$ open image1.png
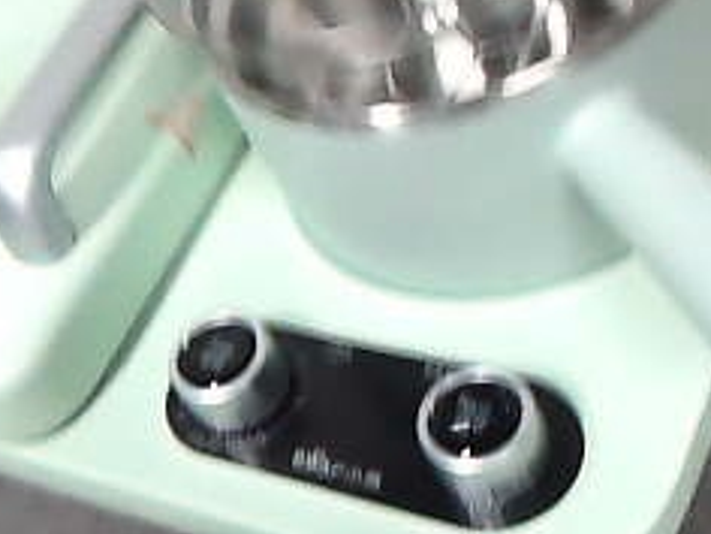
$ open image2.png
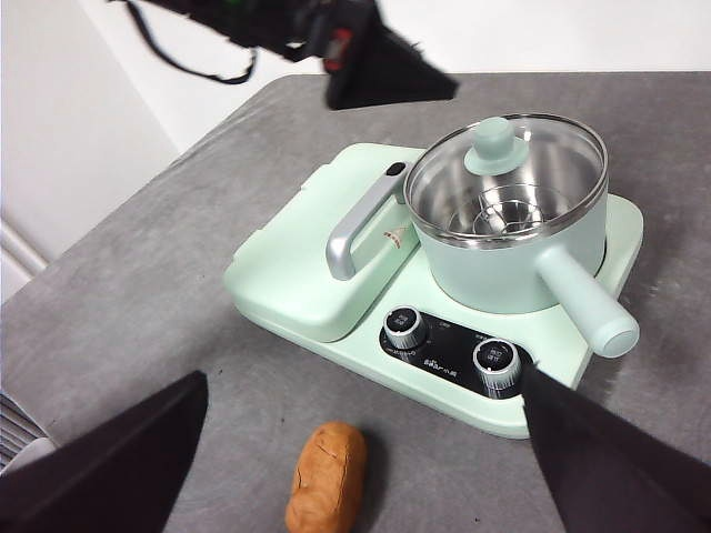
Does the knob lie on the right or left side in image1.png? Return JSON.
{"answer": "left"}

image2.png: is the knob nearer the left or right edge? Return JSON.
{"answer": "right"}

